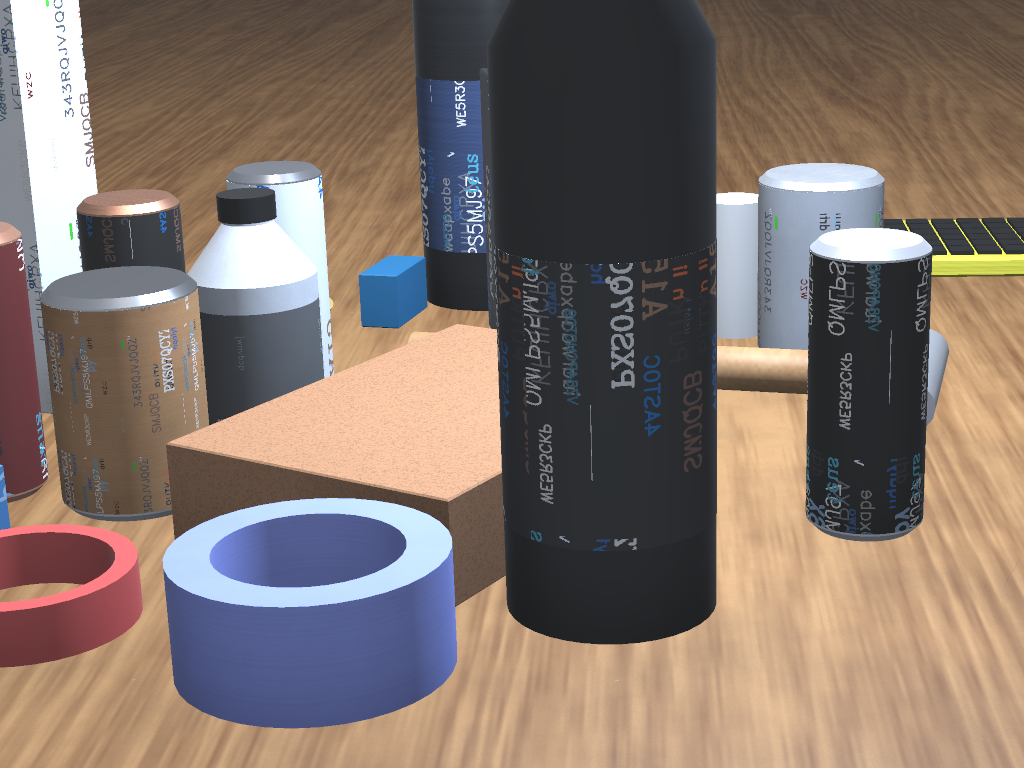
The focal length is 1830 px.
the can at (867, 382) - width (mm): 52
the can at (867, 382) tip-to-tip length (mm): 139
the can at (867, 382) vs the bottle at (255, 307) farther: bottle
